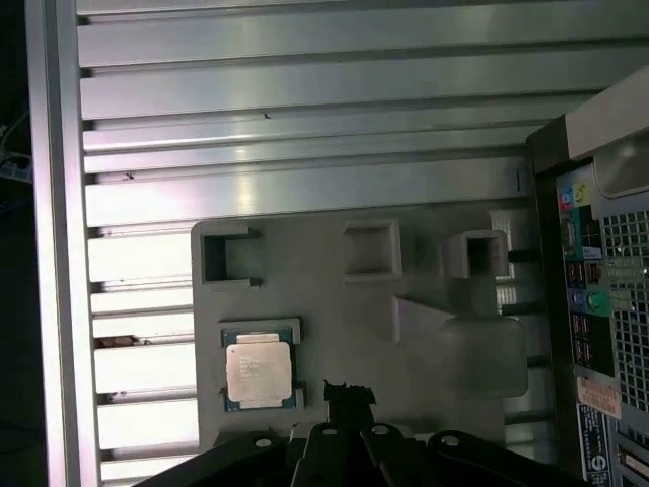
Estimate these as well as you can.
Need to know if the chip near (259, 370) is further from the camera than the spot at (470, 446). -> Yes.
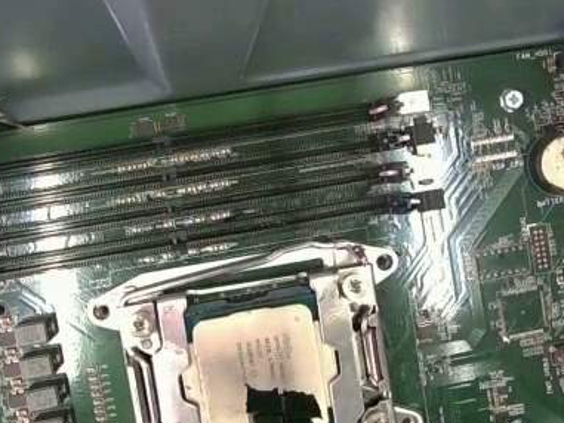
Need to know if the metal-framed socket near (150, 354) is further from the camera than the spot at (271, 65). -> Yes.
